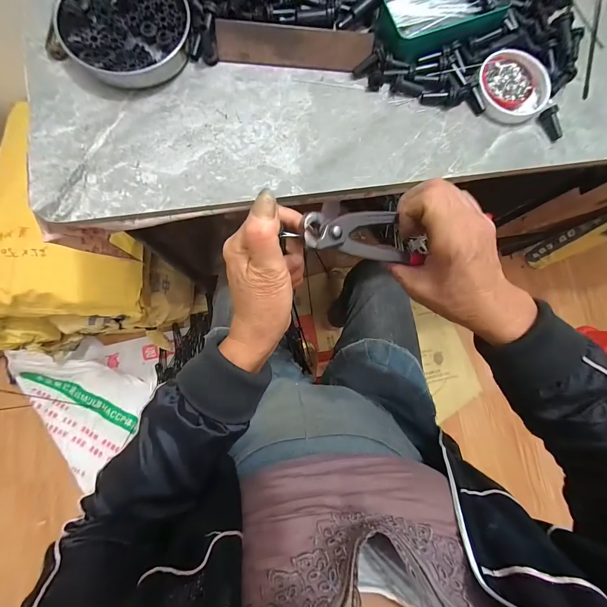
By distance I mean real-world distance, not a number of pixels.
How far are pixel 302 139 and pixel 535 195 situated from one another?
63.4cm

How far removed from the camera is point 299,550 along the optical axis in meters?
0.190

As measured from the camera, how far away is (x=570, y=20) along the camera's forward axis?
1.250 feet

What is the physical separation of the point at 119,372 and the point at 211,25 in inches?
39.37

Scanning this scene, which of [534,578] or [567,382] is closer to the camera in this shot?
[534,578]

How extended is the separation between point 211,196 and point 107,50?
8.23 inches

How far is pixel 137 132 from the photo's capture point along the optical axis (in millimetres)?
329

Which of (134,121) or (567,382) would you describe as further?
(134,121)

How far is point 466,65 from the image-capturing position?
362mm

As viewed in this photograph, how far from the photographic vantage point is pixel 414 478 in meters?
0.232

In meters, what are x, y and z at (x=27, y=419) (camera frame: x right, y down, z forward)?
(-0.961, 0.403, 1.009)

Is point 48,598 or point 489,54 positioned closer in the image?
point 48,598

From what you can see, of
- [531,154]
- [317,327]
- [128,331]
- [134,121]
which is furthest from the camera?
[317,327]

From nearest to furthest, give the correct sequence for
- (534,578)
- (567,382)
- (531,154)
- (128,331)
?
(534,578) → (567,382) → (531,154) → (128,331)

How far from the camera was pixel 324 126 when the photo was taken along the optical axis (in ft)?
1.141

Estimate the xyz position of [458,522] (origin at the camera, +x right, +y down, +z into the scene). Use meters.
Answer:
(0.112, 0.157, 0.208)

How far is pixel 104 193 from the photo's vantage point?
0.318 meters

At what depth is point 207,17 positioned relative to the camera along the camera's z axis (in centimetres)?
33.1

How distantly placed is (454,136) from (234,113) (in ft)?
0.885

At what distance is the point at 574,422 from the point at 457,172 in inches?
11.15

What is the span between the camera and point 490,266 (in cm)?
22.7

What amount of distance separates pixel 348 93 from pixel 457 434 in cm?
122.2

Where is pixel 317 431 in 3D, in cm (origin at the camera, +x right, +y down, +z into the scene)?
(1.6, 14.3, 32.3)
